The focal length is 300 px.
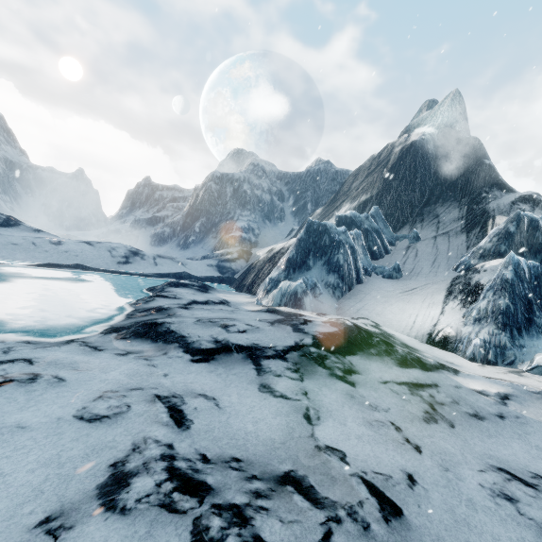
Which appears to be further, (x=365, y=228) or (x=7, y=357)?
(x=365, y=228)

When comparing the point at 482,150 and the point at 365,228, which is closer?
the point at 365,228

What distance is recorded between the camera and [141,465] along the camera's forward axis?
3970 mm

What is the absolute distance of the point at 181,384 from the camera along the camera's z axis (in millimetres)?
6990

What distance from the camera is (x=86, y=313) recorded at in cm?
1463

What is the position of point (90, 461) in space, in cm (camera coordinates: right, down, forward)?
(-243, 256, 404)

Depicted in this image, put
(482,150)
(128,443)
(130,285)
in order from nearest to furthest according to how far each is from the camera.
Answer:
(128,443), (130,285), (482,150)

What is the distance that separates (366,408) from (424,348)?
983cm

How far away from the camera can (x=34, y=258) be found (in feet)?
98.6

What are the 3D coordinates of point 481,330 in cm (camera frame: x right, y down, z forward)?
(1082, 305, 1539)

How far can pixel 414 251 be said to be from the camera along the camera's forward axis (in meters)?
30.4

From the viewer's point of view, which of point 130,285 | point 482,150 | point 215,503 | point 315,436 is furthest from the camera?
point 482,150

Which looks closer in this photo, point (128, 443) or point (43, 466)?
point (43, 466)

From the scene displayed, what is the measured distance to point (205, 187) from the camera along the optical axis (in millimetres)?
70039

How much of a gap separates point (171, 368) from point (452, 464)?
6.42 meters

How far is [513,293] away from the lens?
636 inches

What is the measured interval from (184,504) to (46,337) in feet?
31.0

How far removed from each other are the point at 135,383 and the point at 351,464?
4.68 meters

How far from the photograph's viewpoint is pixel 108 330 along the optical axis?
36.5 ft

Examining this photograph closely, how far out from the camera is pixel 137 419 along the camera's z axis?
510 centimetres

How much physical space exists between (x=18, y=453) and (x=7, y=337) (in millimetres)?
7106

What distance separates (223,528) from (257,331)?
26.1 feet

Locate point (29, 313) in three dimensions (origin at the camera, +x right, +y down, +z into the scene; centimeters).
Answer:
(-1047, 184, 1320)
